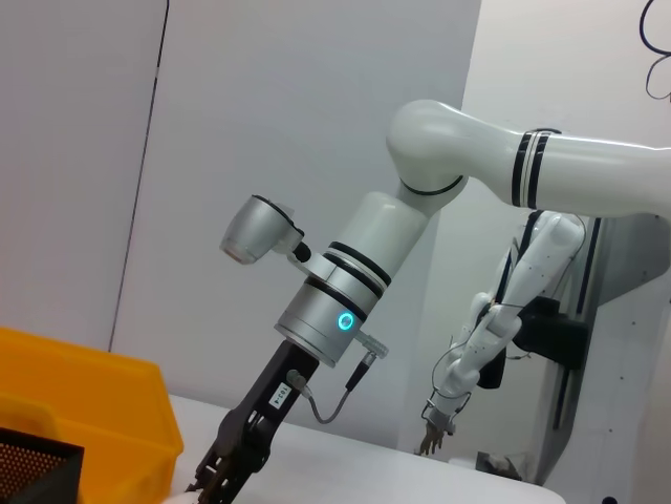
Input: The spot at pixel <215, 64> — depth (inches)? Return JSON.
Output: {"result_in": 32.3}
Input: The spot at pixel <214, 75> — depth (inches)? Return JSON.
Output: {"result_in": 32.4}
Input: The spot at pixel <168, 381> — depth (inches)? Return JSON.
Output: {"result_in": 33.0}
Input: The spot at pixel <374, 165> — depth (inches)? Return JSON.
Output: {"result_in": 31.6}
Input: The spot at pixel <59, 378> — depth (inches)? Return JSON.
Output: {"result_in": 20.4}
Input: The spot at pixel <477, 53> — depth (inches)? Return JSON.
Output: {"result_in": 97.2}
